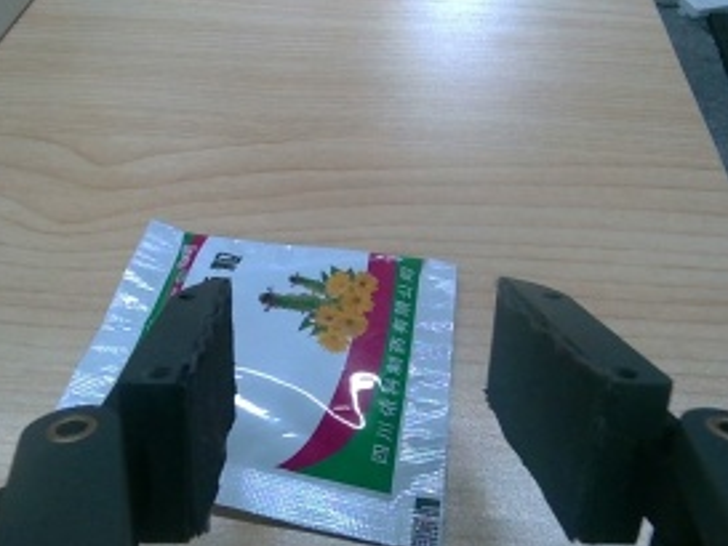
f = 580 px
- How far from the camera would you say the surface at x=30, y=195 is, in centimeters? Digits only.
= 17.3
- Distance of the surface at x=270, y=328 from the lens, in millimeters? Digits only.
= 139
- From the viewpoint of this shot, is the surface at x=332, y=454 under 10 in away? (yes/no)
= Yes
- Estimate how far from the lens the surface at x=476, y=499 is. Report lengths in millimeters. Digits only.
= 126
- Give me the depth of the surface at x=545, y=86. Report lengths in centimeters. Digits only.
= 20.7
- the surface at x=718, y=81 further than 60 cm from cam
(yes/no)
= Yes
